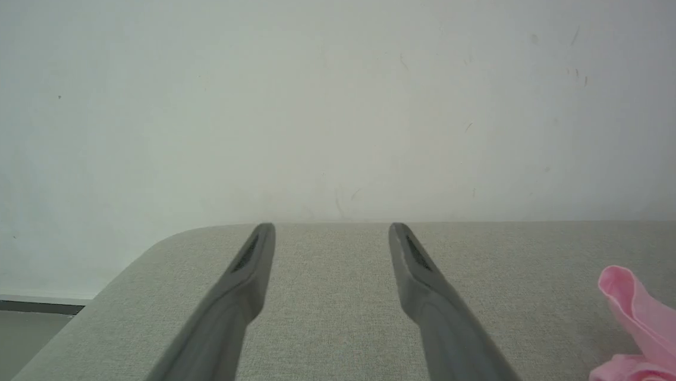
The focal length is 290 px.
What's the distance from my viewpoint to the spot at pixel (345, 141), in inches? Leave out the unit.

21.0

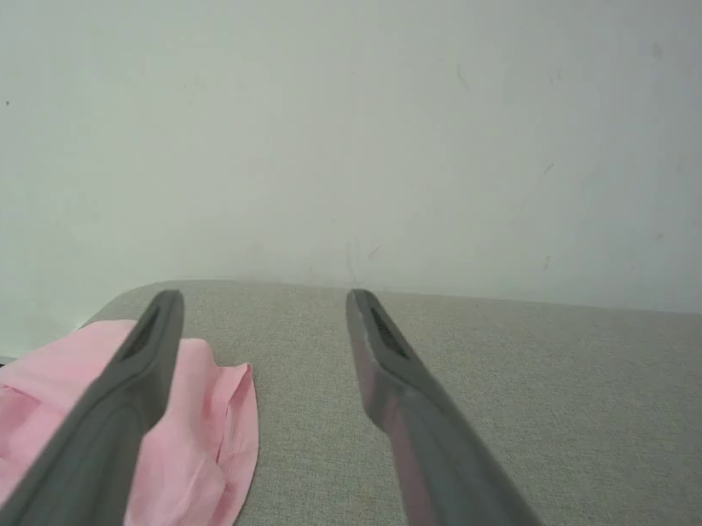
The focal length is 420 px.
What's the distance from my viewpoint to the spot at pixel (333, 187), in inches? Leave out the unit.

22.7

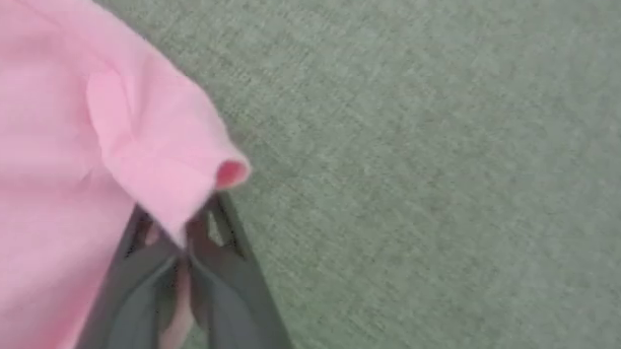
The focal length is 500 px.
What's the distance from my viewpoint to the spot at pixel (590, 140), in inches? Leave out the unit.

6.5

